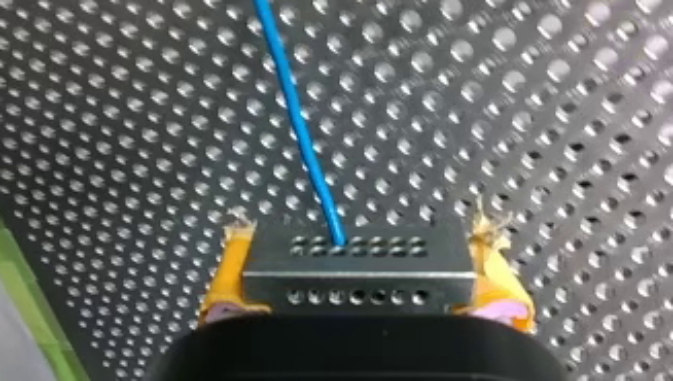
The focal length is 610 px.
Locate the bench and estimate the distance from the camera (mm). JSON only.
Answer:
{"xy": [589, 116], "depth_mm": 280}

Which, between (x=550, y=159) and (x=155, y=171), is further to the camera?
(x=155, y=171)

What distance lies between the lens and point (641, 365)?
1.069 feet

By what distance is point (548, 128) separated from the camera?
29.0 centimetres

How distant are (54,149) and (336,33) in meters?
0.22

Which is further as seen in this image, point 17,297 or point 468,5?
point 17,297

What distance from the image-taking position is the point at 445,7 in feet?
0.93

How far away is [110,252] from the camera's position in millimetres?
446

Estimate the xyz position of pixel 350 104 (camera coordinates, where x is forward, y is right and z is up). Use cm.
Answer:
(32.2, 0.8, 4.5)

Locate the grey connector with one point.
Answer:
(352, 270)

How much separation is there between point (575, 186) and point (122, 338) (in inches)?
14.21

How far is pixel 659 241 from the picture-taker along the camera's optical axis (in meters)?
0.29

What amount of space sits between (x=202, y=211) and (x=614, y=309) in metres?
0.25

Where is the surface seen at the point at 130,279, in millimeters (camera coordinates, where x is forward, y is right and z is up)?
(451, -149, -64)

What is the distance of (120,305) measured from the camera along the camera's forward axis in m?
0.47

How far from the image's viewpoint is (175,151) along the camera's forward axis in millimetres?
381

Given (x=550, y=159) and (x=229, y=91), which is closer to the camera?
(x=550, y=159)

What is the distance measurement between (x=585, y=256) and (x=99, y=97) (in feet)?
0.97

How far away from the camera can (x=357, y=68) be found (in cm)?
31.3
